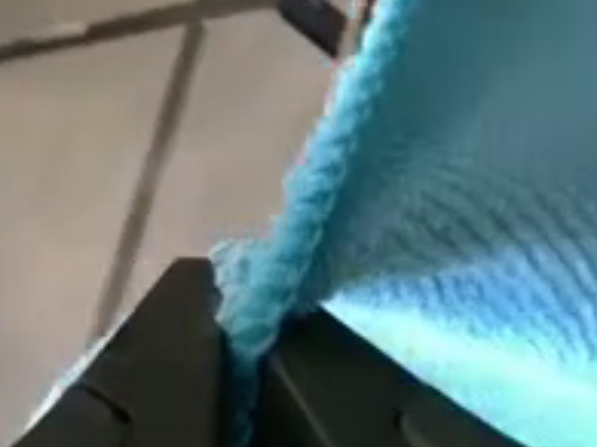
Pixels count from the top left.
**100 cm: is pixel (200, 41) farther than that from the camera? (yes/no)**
Yes.

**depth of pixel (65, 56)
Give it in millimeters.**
2823 mm.

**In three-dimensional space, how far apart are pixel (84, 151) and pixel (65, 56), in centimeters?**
40.3 cm.

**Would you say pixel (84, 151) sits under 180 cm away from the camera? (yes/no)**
No.

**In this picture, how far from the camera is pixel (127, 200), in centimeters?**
237.4 cm.

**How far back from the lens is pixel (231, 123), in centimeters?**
224.0 cm.

